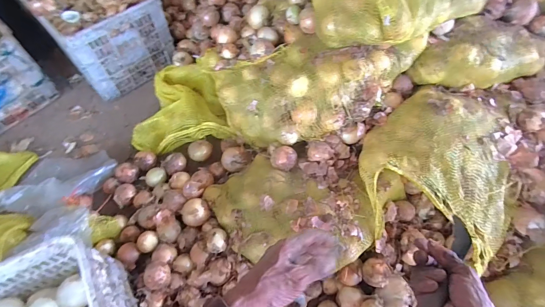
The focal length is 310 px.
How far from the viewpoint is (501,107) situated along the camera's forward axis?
79.9cm

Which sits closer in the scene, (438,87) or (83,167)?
(438,87)

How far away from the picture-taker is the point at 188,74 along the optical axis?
3.474 feet

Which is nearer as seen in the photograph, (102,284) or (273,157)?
(102,284)

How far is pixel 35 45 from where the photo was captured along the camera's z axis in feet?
4.166

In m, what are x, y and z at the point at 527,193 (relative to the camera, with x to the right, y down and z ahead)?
(0.610, 0.095, 0.740)

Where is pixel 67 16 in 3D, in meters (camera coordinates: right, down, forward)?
(-0.630, -0.419, 0.948)

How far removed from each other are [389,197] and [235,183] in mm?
421

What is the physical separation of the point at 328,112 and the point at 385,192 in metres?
0.253

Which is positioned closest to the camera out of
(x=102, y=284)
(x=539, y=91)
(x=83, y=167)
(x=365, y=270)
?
(x=102, y=284)

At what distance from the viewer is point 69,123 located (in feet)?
3.572

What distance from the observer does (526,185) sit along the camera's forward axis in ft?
2.437

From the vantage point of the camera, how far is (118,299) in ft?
2.193

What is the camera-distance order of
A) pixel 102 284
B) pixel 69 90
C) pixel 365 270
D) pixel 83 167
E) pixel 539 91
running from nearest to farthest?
1. pixel 102 284
2. pixel 365 270
3. pixel 539 91
4. pixel 83 167
5. pixel 69 90

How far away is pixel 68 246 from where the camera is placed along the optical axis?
64.7 centimetres

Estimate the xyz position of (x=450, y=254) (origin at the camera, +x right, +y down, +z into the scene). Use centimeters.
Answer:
(22.2, 12.6, 38.4)

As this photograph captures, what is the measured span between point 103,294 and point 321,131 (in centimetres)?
61.2

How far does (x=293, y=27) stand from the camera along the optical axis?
89.6 centimetres

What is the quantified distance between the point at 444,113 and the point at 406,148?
0.121m

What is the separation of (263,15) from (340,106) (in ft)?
1.248

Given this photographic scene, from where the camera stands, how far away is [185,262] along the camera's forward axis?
81.1 cm

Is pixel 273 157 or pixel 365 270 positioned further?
pixel 273 157

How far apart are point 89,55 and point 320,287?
3.191 ft
